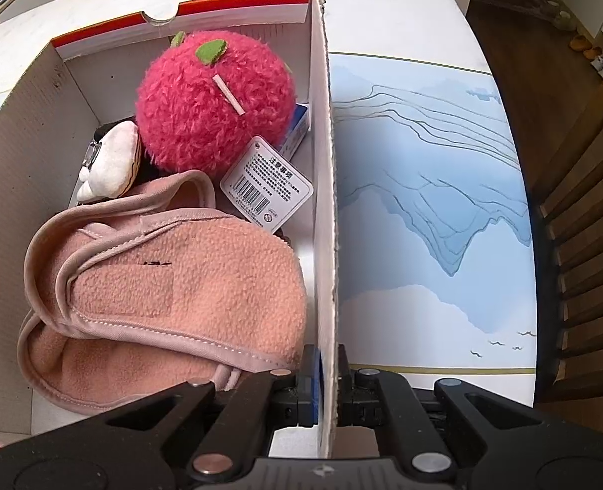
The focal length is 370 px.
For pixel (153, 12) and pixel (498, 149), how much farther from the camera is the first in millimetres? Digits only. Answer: 136
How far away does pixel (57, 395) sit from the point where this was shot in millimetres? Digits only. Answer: 170
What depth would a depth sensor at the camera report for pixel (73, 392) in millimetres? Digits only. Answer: 172
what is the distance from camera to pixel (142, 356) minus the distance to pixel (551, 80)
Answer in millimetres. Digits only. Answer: -1151
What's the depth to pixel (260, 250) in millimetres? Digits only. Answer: 172
